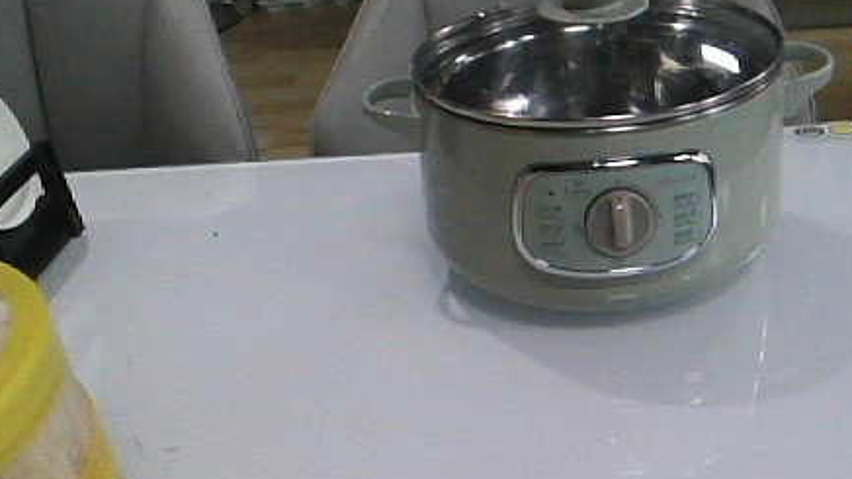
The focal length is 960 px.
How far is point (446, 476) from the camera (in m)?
0.52
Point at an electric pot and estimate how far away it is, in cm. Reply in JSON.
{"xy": [596, 130], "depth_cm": 53.1}
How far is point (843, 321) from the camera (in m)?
0.61
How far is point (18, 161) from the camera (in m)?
0.70
